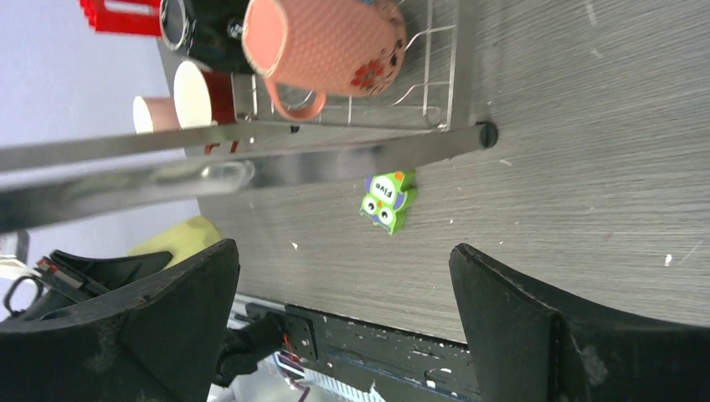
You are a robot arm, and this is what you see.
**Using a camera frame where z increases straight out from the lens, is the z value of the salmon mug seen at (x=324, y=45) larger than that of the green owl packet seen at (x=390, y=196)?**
No.

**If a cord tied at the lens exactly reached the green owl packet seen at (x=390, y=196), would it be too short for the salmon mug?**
No.

